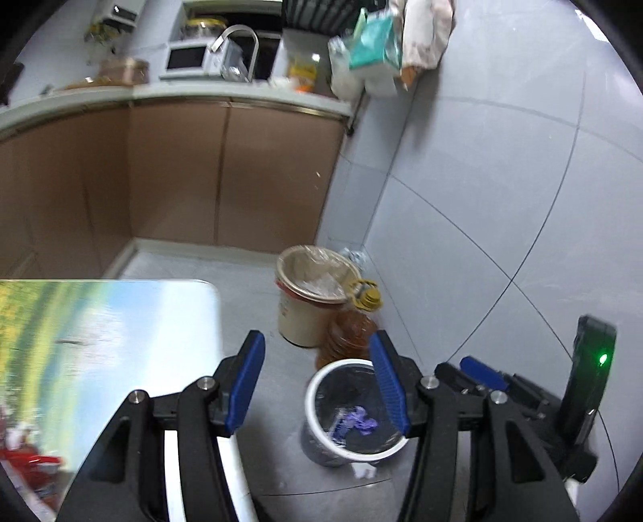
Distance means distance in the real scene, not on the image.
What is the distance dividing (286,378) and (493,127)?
880 millimetres

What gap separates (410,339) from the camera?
1.930 feet

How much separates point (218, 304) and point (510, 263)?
47.4 cm

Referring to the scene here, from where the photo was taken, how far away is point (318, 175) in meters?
0.941

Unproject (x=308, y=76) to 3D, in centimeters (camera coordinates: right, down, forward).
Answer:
(-5.4, -104.8, 103.2)

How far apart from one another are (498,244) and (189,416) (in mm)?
476

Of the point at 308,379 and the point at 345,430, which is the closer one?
the point at 345,430

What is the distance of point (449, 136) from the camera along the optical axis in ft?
1.585

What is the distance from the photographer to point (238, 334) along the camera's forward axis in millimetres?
836

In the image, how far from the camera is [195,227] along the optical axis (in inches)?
39.27

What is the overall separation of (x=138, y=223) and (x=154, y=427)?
3.971ft

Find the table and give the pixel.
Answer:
[121,321]

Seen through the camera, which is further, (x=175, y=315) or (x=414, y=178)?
(x=414, y=178)

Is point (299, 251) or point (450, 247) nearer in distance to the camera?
point (450, 247)

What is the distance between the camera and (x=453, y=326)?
1.478 feet

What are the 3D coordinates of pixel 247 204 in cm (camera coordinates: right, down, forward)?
(-29.4, -27.6, 97.3)

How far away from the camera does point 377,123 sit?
680 millimetres

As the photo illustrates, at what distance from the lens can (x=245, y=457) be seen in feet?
1.624
